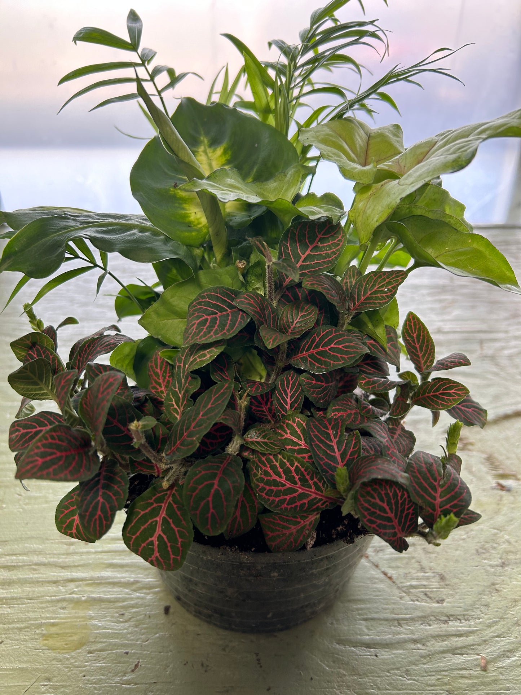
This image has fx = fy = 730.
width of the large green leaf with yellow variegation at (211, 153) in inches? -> 3.4 inches
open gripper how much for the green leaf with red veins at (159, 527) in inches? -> 1.3 inches
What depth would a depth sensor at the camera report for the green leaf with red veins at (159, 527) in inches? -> 13.9 inches
